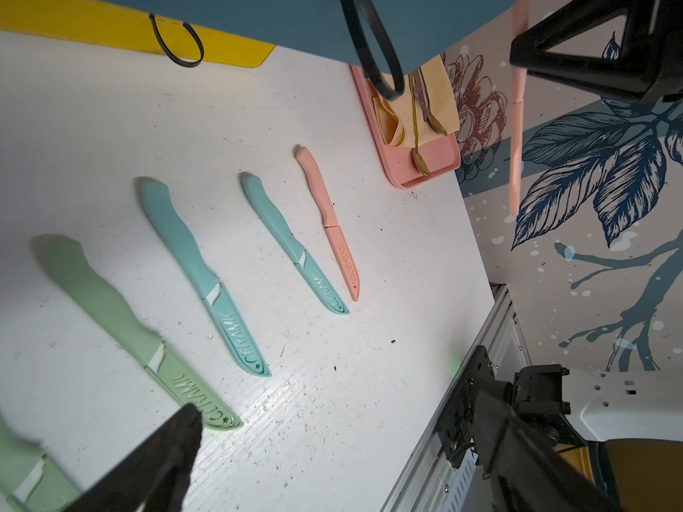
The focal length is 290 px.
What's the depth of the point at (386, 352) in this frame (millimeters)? About 365 mm.
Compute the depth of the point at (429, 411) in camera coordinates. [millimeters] About 408 mm.
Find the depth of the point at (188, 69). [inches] About 10 in.
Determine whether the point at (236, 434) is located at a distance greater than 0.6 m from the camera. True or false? False.
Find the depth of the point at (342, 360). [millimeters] About 313 mm.
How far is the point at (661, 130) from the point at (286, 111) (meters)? About 0.59 m.
